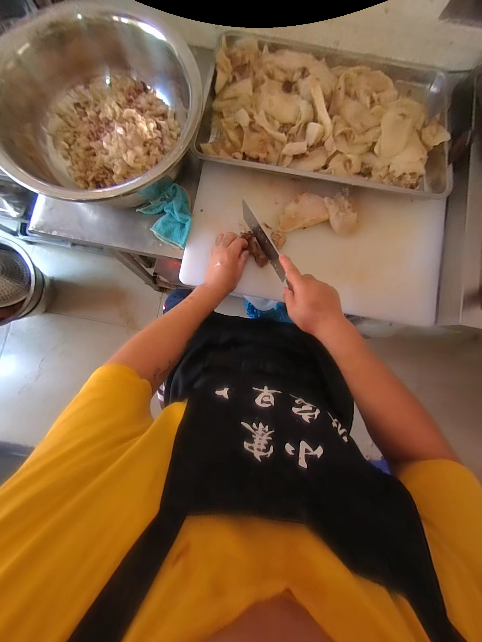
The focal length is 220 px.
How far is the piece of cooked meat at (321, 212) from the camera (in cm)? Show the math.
Endpoints: (278, 216), (358, 218)
Real size ≈ 18.7 cm
Size in pixels = √((358 - 278)² + (218 - 216)²) = 80 px
Depth = focal length · real size / size in pixels = 220 · 18.7 / 80 = 51.4 cm
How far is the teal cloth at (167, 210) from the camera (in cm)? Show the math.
Endpoints: (149, 202), (183, 249)
Real size ≈ 14.0 cm
Size in pixels = √((183 - 149)² + (249 - 202)²) = 58 px
Depth = focal length · real size / size in pixels = 220 · 14.0 / 58 = 53.1 cm
